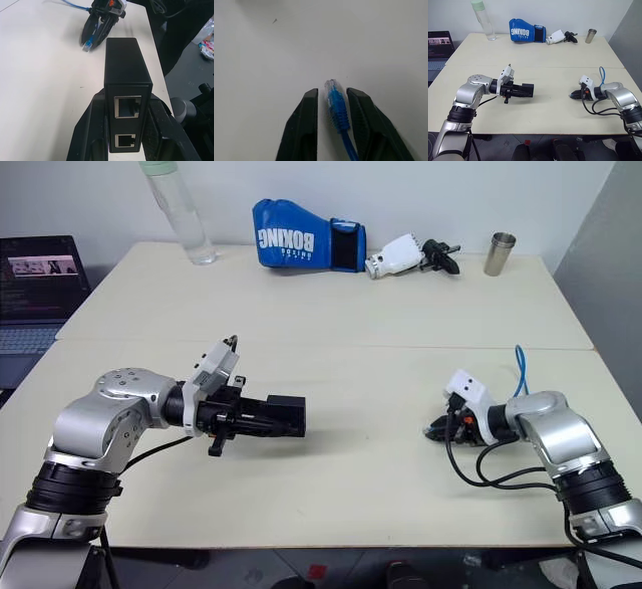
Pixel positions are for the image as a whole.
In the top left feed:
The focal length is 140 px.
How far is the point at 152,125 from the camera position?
0.204 feet

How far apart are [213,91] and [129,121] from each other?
1.841ft

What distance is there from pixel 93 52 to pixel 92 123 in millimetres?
244

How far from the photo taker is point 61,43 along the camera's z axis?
293mm

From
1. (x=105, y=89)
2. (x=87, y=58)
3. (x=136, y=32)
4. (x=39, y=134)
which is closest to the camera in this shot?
(x=105, y=89)

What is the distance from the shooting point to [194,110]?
39.7 centimetres

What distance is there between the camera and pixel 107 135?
0.070m

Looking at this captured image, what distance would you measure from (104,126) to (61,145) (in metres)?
0.135

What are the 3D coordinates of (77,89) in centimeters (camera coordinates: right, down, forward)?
(-4.7, 1.4, 22.9)

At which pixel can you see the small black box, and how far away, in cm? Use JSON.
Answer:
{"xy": [126, 79], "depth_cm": 6.4}

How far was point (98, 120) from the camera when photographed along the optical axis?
64 millimetres

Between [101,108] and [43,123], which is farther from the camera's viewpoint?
[43,123]

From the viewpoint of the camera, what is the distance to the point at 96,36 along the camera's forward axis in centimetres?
28.7

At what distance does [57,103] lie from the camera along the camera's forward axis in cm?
20.6

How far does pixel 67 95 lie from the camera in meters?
0.218

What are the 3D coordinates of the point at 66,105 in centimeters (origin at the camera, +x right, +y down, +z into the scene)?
(-5.8, 3.6, 20.7)

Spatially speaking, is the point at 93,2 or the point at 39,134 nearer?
the point at 39,134

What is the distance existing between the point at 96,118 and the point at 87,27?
0.262 metres
